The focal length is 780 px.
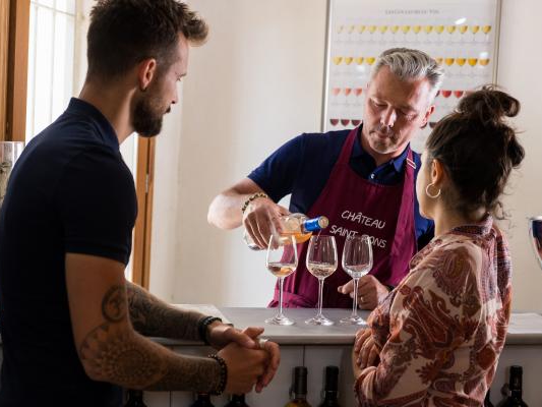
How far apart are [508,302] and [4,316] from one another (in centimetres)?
101

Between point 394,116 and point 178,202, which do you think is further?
point 178,202

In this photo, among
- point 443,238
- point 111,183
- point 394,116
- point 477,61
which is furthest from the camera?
point 477,61

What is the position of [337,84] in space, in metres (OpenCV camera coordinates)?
(0.35, -0.64, 4.19)

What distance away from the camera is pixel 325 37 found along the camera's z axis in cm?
420

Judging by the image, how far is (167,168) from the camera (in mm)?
4243

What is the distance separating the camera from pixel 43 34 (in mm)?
3193

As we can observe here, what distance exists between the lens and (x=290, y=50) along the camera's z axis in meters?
4.24

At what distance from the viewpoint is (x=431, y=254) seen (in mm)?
1467

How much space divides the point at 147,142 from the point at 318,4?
1.18m

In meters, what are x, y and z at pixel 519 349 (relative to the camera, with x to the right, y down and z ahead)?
(0.63, 0.37, 1.98)

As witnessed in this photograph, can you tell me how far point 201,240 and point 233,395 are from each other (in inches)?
104

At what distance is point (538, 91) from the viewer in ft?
13.2

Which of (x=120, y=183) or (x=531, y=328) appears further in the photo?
(x=531, y=328)

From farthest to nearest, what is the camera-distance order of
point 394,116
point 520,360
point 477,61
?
point 477,61, point 394,116, point 520,360

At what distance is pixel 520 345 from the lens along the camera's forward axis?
6.50ft

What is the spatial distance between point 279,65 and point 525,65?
4.21ft

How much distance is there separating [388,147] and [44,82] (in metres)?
1.51

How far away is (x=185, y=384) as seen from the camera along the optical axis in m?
1.42

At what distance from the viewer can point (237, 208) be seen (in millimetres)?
2542

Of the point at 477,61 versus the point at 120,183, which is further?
the point at 477,61

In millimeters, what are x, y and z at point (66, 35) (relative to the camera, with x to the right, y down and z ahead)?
(-907, -747, 3451)

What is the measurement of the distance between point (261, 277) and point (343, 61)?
1.26 metres
